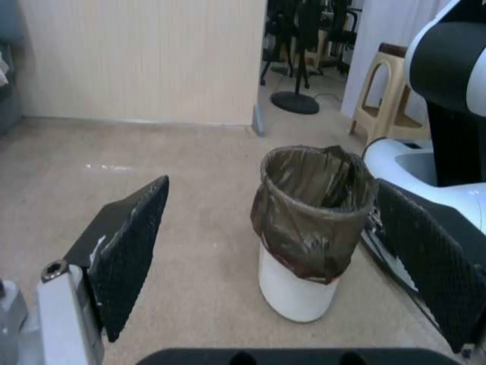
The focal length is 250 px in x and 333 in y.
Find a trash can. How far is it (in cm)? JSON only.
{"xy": [319, 244], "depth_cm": 45.8}
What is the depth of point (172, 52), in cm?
127.8
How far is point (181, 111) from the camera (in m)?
1.393
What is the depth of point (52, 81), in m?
1.191
